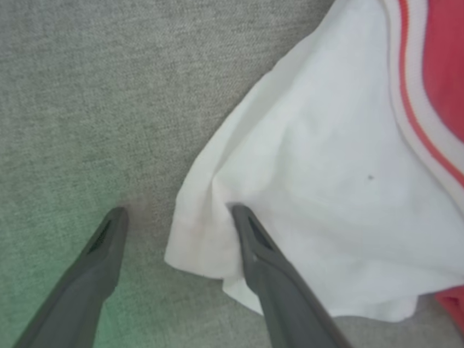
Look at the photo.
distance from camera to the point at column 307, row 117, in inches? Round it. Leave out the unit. 5
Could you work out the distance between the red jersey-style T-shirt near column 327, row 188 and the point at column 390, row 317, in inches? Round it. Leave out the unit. 3
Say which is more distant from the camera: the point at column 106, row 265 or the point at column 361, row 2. point at column 361, row 2
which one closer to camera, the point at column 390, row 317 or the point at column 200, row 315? point at column 200, row 315
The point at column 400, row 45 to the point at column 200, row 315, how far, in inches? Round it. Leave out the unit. 5
